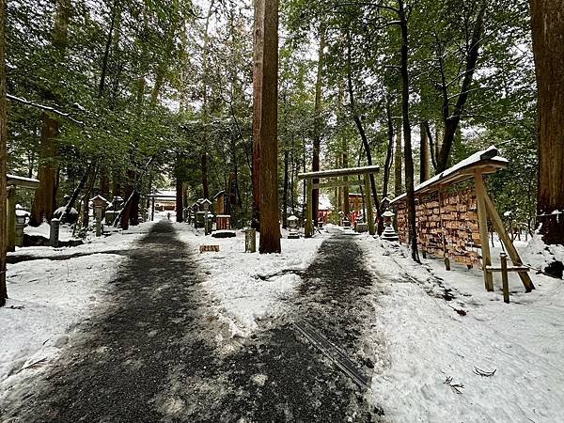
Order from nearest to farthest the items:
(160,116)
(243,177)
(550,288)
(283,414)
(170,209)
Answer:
(283,414)
(550,288)
(160,116)
(243,177)
(170,209)

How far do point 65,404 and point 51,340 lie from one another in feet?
3.59

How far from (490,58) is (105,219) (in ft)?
59.9

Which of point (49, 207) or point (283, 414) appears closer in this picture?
point (283, 414)

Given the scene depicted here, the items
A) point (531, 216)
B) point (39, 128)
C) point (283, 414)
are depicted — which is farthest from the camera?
point (39, 128)

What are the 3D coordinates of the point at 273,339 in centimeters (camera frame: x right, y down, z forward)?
(-9, 125, 246)

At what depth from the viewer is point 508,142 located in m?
7.99

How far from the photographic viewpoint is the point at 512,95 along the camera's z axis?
286 inches

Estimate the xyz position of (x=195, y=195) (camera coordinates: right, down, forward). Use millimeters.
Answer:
(-7671, -1383, 22469)

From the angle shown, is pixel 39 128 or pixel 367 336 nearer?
pixel 367 336

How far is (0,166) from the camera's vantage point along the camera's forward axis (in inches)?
106

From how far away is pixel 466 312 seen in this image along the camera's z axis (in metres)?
2.95

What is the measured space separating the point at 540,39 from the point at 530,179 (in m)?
5.78

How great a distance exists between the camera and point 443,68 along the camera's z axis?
7910 mm

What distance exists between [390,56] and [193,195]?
20227 millimetres

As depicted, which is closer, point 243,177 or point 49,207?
point 49,207

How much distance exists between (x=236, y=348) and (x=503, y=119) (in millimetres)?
10054

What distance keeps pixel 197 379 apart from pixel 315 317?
1.47 meters

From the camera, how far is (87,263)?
529cm

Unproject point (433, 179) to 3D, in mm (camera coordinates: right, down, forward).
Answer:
(3048, -651, 5059)

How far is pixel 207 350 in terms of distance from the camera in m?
2.27

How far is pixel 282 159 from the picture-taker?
63.5ft

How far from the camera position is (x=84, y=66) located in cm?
613
